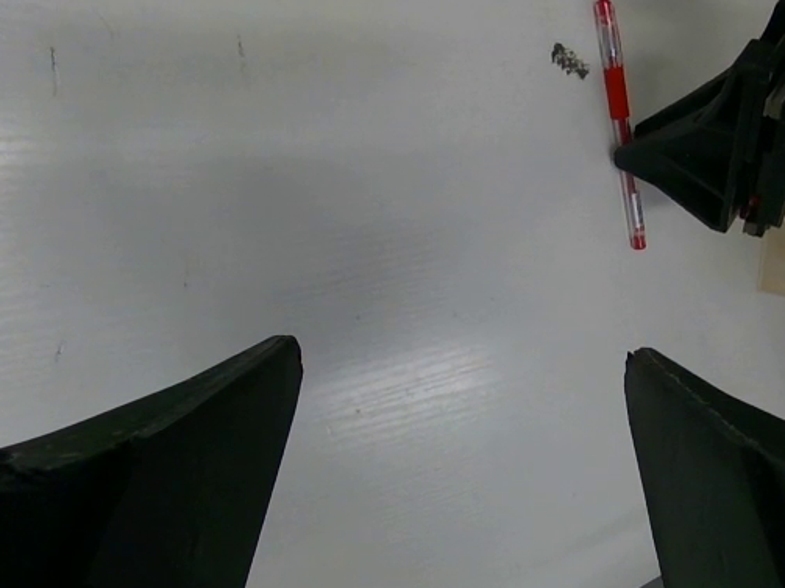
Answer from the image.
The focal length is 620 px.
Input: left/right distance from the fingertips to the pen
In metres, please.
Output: right: 0.072
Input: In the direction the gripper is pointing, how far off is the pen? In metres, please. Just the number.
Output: 0.246
